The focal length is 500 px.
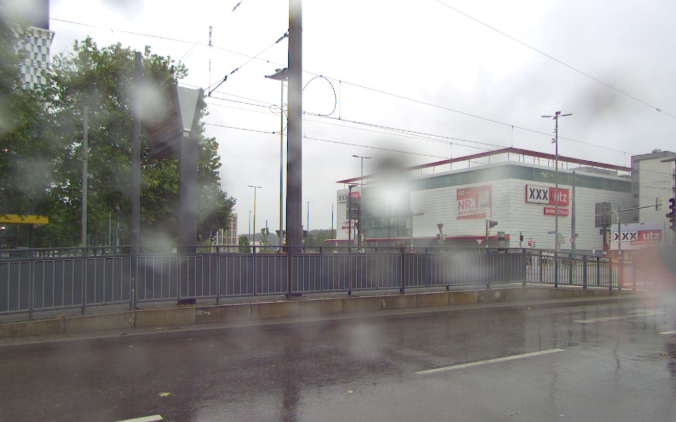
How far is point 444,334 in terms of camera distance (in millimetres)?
11580

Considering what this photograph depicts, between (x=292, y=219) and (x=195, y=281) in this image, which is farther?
(x=292, y=219)

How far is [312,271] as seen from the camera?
955cm

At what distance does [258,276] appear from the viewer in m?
8.73

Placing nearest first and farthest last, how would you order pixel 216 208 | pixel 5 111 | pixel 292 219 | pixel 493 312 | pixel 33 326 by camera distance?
pixel 33 326
pixel 292 219
pixel 493 312
pixel 5 111
pixel 216 208

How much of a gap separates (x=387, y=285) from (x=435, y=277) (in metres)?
1.24

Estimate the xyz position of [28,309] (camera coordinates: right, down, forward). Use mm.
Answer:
(-4433, 1350, 6699)

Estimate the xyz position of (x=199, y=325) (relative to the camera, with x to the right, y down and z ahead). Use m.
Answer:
(-2.21, 1.74, 7.73)

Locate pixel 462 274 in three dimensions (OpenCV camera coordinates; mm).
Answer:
(2857, 1441, 12090)

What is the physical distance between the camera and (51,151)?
30.6 m

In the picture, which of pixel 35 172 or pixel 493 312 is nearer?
pixel 493 312

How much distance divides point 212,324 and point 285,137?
3.90 meters

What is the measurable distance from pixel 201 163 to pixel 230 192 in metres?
21.2

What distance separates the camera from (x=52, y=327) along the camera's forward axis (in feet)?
21.4

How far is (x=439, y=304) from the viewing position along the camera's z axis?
35.8 feet

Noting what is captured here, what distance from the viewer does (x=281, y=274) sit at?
9102 mm

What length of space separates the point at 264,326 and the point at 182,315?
135cm

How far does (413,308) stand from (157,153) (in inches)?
229

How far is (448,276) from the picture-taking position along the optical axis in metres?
11.9

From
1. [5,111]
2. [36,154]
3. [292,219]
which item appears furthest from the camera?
[36,154]

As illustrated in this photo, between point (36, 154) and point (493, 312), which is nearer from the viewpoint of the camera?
point (493, 312)

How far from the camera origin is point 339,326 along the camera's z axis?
29.6 feet

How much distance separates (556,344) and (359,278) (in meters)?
3.85
